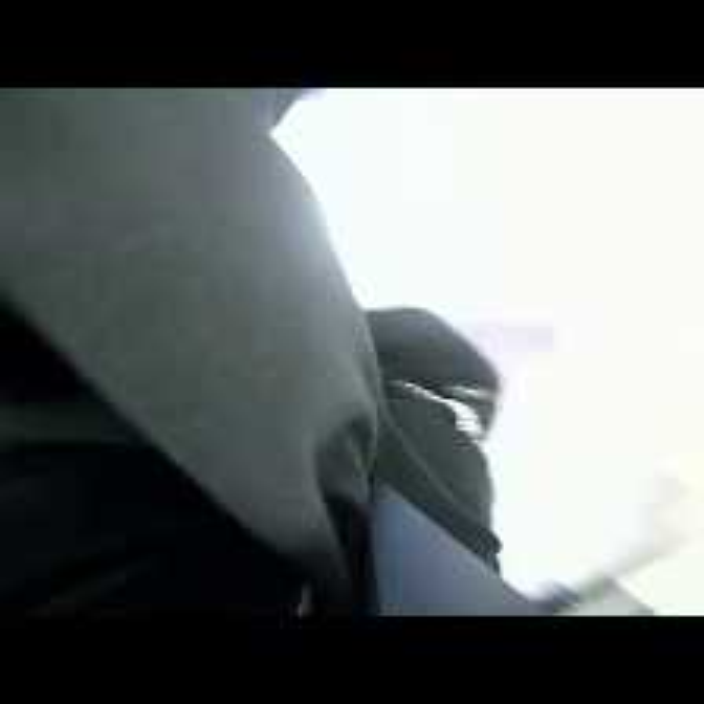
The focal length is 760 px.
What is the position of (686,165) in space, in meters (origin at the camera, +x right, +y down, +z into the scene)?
(0.167, -0.093, 0.351)

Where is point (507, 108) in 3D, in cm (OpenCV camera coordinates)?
(6.6, -9.5, 27.7)

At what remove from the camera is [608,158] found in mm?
318

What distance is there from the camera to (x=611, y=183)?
0.33 m

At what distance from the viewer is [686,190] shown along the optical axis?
1.174 feet

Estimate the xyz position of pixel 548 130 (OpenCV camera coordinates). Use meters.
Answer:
(0.086, -0.091, 0.293)

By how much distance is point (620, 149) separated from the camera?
321 mm

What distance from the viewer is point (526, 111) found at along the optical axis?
11.13 inches

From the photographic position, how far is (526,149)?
29.0cm

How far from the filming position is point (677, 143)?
342 millimetres

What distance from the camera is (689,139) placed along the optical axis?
0.35 m

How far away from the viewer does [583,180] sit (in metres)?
0.31
